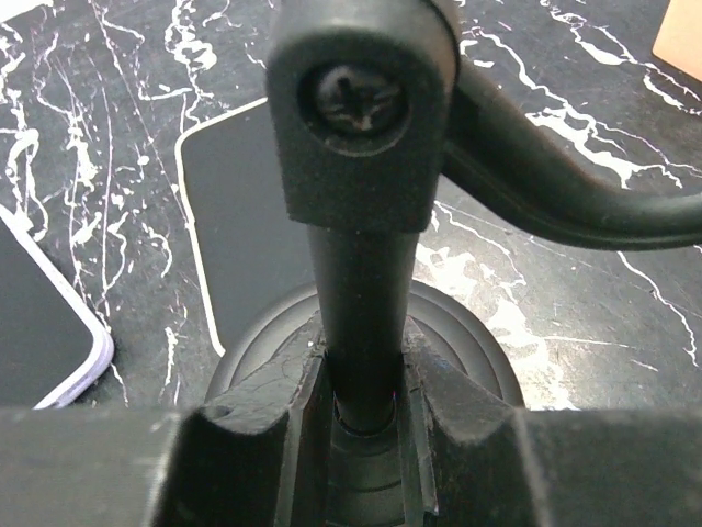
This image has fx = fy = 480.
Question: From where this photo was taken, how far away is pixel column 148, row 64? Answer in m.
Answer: 0.344 m

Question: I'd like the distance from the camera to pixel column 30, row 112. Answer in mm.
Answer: 344 mm

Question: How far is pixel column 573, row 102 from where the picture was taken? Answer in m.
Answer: 0.246 m

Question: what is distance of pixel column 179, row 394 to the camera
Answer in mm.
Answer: 210 mm

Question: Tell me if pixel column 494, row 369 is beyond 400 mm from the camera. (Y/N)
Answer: N

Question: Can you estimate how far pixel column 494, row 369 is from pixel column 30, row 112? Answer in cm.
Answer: 35.9 cm

